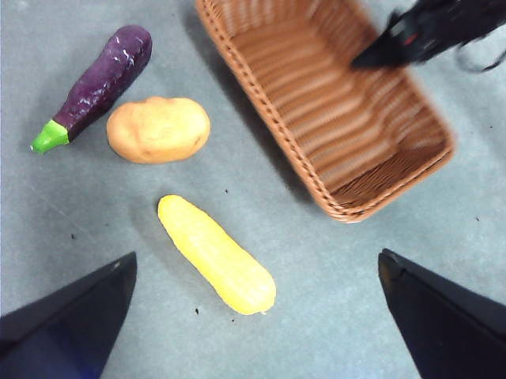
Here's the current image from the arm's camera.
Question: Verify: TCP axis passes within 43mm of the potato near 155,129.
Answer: no

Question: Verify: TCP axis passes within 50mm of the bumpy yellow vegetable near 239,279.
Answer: no

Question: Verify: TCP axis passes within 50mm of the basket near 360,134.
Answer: no

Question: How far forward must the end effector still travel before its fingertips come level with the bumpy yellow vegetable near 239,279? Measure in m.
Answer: 0.142m

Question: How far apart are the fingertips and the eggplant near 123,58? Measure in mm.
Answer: 304mm

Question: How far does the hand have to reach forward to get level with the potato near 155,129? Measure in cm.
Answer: 20.2cm

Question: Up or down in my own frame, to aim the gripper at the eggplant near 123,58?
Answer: up

